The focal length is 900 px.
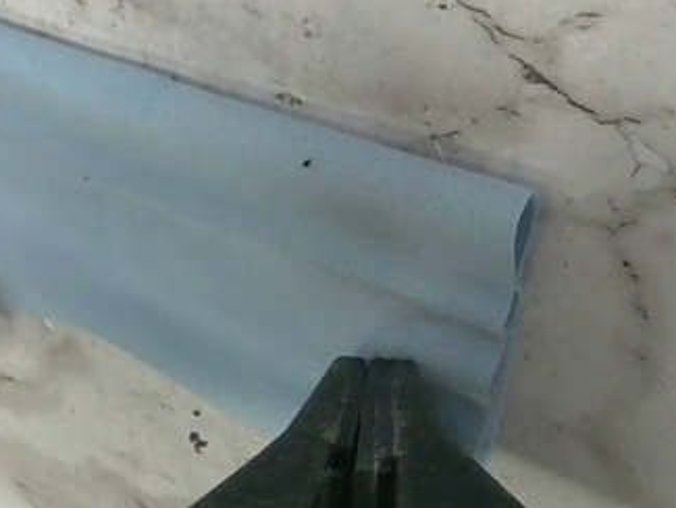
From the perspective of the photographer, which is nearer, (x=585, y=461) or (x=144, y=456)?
(x=585, y=461)

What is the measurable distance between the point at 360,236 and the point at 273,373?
0.040 metres

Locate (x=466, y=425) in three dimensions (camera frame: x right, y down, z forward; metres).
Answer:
(0.021, 0.028, 0.146)

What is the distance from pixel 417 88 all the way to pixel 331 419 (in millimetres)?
47

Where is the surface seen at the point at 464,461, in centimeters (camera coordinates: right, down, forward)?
(1.4, 2.3, 9.8)

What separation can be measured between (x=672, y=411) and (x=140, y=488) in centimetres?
12.7

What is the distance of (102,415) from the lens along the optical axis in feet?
0.665

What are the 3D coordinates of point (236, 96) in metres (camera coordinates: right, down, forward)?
(-0.016, -0.024, 0.143)

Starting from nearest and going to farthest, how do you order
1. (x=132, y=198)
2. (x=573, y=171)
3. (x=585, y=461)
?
(x=573, y=171)
(x=585, y=461)
(x=132, y=198)

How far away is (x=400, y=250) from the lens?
13.6 cm

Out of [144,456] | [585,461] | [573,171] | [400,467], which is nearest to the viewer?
[400,467]

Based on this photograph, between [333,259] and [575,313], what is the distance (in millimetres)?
39

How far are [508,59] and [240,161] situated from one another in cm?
4.7

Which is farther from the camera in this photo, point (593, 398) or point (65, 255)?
point (65, 255)

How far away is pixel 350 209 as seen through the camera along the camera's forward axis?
136 mm

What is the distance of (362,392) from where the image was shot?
0.417ft

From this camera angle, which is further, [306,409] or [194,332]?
[194,332]

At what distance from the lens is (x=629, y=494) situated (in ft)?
0.456

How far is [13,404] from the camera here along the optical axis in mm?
220

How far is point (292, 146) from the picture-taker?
137mm

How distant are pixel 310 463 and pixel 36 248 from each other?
0.107 metres

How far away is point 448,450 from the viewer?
0.101 meters

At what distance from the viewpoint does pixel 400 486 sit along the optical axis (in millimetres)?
90
